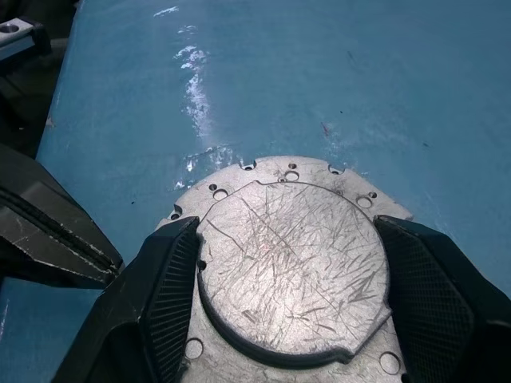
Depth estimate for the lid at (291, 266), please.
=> 8.8 cm, roughly.
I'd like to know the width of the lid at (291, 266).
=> I'd estimate 5.1 cm.
